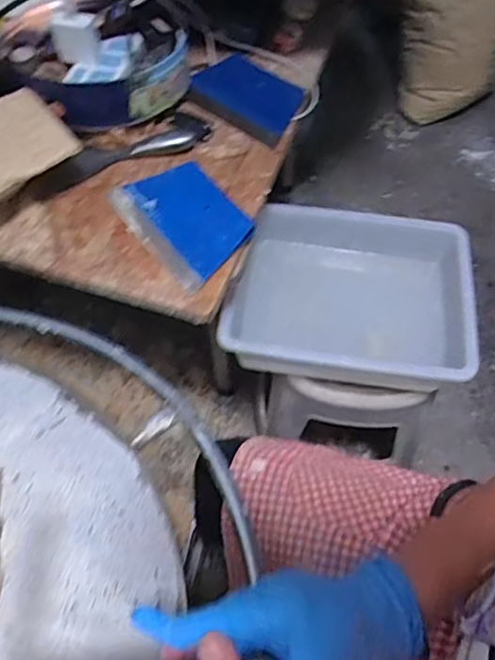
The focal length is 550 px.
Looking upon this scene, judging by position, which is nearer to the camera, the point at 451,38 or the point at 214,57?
the point at 214,57

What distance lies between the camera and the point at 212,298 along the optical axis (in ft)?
2.137

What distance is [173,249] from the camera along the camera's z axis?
684mm

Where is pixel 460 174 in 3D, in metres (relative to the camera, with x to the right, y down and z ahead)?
(0.583, -0.427, 1.472)

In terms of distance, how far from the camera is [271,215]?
0.898m

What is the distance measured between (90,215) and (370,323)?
0.419 meters

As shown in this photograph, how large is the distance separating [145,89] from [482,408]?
2.975 ft

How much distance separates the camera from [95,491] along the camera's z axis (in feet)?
1.707

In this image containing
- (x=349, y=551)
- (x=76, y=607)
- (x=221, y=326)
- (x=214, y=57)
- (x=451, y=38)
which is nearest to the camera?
(x=76, y=607)

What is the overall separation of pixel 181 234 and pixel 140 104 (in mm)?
203

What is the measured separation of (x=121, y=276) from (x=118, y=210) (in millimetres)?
108

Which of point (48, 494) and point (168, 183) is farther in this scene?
point (168, 183)

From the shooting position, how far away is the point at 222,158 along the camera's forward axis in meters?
0.760

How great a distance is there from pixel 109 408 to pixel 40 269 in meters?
0.551

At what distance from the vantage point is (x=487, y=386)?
3.899 feet

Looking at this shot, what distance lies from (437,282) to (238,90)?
43.3 cm

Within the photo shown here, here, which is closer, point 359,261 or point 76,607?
point 76,607

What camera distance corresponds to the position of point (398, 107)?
5.224ft

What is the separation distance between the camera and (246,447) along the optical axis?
661mm

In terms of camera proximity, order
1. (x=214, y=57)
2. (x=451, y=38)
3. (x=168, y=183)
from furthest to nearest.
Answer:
(x=451, y=38), (x=214, y=57), (x=168, y=183)

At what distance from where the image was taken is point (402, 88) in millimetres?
1587

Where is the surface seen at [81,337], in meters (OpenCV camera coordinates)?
(-0.191, 0.007, 0.646)

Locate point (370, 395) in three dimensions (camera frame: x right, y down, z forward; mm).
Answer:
(189, 99, 845)
